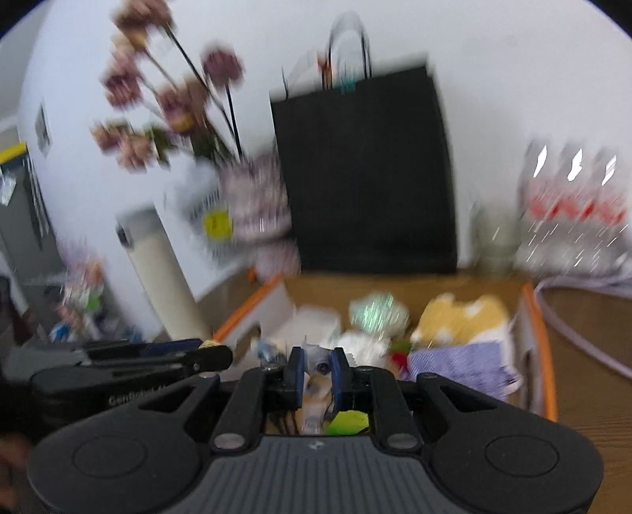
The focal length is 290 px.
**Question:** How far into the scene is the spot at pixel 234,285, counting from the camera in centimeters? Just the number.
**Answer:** 60.2

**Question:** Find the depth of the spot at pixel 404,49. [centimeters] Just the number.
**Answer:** 32.7

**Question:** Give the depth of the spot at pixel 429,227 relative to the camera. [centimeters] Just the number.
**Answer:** 36.8

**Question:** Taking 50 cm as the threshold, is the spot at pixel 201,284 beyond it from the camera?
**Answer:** yes

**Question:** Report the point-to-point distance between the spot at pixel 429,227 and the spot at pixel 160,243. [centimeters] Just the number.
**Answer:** 36.0

